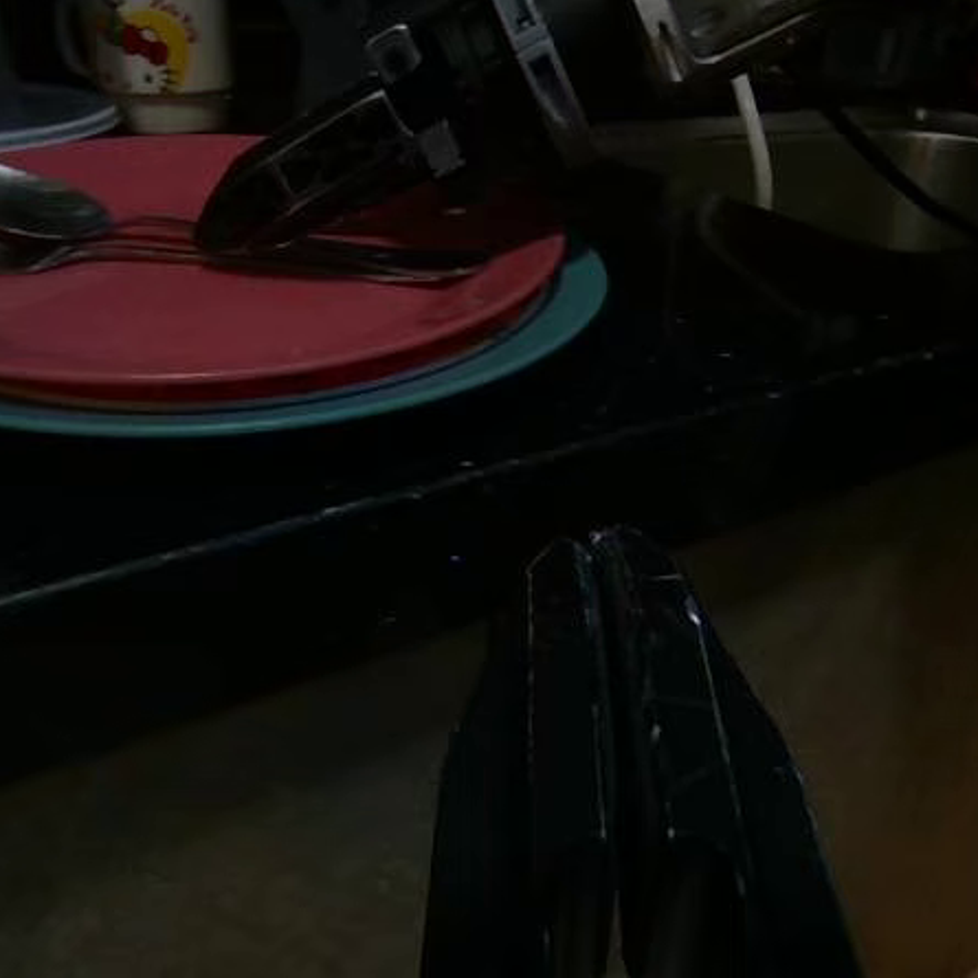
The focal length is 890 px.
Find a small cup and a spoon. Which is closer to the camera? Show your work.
Small cup: pixel (150, 42), depth ≈ 50.6 cm
Spoon: pixel (7, 198), depth ≈ 26.3 cm
Compare the depths: 26.3 < 50.6
Closer to the camera: spoon
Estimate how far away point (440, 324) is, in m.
0.215
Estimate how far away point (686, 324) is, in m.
0.280
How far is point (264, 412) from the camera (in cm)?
18.5
